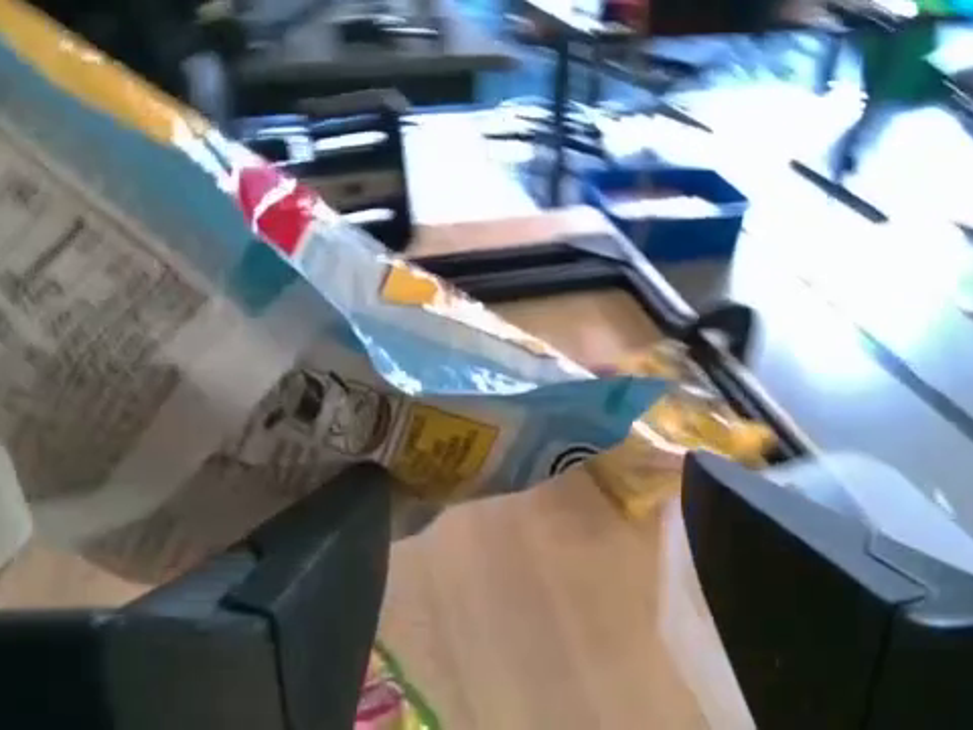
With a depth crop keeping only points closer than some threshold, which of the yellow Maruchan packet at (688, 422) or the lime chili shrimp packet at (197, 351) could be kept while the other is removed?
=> The lime chili shrimp packet
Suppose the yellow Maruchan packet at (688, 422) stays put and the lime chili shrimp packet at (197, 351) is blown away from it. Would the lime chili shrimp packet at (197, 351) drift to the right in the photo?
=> No
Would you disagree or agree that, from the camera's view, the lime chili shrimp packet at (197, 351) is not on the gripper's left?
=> Disagree
